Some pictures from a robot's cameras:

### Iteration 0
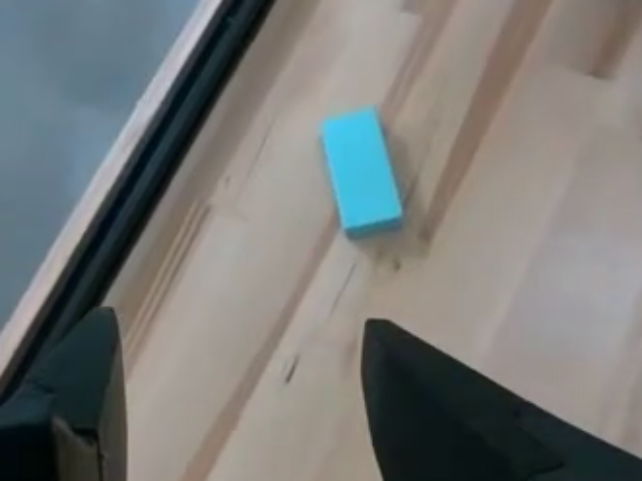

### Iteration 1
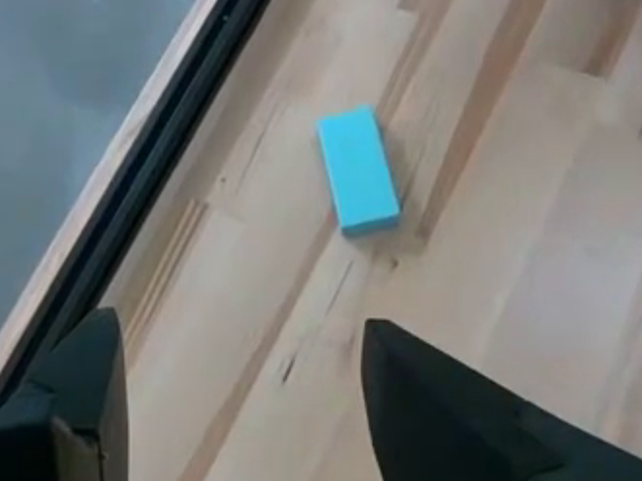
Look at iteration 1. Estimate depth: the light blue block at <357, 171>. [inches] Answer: The range from the camera to the light blue block at <357, 171> is 12.3 inches.
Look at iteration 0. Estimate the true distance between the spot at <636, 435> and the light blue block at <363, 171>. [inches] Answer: A string stretched from the spot at <636, 435> to the light blue block at <363, 171> would measure 6.4 inches.
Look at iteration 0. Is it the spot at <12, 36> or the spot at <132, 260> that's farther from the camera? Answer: Looking at the spot at <12, 36> and the spot at <132, 260>, the one further back is the spot at <12, 36>.
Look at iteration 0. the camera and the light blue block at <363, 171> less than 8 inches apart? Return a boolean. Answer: false
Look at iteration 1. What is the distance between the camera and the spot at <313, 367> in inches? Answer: The distance from the camera to the spot at <313, 367> is 11.8 inches.
